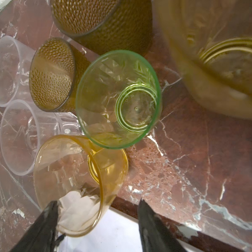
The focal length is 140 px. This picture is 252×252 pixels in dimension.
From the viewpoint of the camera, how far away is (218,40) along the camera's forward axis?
0.16 meters

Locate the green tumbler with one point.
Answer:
[117, 98]

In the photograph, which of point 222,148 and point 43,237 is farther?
point 222,148

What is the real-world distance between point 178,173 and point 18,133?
32.0 cm

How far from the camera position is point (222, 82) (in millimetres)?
161

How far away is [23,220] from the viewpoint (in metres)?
0.28

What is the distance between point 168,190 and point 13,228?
1.245ft

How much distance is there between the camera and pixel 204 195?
0.545 feet

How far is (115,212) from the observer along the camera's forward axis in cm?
19.6

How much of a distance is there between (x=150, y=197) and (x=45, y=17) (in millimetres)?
338

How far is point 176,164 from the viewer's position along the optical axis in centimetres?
17.5

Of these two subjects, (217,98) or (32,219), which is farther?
(32,219)

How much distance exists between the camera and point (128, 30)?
4.53 inches

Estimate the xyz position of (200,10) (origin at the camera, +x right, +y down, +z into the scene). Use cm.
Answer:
(7.2, -11.0, 16.6)

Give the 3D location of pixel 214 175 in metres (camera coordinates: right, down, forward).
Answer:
(0.084, 0.046, 0.164)

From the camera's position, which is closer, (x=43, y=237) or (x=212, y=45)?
(x=43, y=237)

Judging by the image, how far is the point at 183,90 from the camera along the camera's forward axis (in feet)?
0.56

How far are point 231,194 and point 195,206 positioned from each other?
34mm
